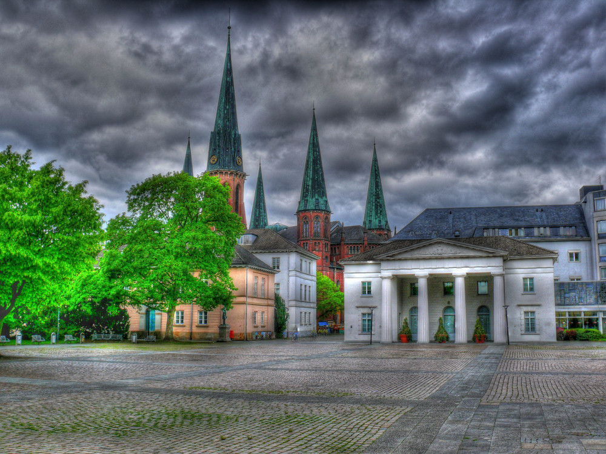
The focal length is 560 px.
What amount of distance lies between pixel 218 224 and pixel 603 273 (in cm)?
4847

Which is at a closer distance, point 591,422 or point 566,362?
point 591,422

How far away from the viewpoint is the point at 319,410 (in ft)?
38.5

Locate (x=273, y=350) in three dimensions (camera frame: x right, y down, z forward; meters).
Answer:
(-1.84, 7.75, 35.34)

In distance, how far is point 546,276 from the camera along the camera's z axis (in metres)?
49.3

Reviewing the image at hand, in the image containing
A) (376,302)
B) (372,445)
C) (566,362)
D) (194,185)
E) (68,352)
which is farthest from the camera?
(376,302)

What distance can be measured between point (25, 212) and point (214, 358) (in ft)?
36.6

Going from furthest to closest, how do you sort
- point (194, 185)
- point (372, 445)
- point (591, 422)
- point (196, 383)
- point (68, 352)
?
point (194, 185)
point (68, 352)
point (196, 383)
point (591, 422)
point (372, 445)

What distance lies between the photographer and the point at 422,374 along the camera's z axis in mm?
19906

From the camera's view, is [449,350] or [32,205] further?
[449,350]

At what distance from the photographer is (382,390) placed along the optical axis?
15172 mm

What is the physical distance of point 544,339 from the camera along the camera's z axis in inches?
1928

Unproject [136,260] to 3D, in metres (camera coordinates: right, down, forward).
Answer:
(-12.39, 2.47, 41.81)

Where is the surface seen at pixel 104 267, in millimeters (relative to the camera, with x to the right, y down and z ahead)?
(-14926, 3008, 42375)

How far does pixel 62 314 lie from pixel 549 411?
44184 millimetres

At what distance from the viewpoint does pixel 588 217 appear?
229ft

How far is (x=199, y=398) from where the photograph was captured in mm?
13430

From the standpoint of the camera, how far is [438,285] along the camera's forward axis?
54062mm

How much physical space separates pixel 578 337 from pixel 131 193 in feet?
136

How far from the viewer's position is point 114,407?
1199 cm

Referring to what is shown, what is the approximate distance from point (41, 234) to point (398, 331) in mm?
35942

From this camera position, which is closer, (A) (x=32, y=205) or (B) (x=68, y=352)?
(A) (x=32, y=205)

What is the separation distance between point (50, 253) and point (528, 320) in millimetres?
40028
